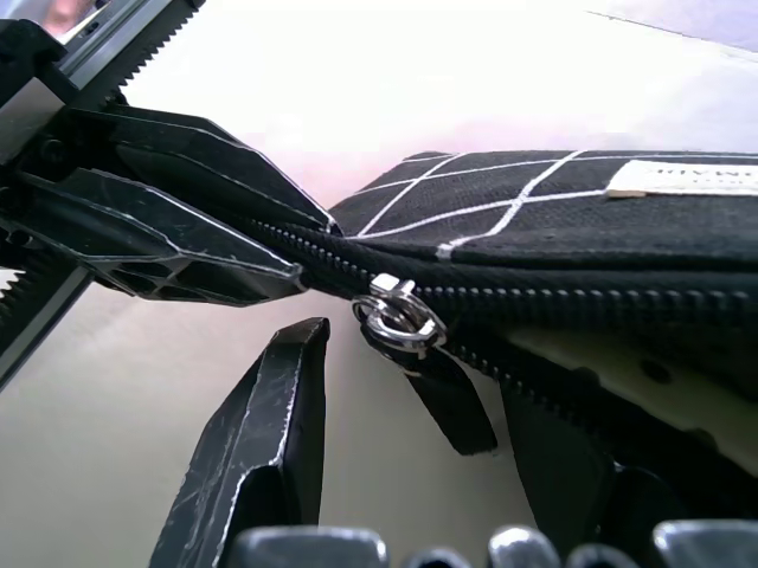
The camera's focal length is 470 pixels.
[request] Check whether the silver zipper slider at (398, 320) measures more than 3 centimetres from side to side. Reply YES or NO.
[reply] NO
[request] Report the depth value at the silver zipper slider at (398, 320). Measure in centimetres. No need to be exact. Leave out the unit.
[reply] 7
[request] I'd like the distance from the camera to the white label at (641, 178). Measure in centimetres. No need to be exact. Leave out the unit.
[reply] 8
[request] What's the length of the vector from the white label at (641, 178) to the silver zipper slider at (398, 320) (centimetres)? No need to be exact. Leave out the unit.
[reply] 5
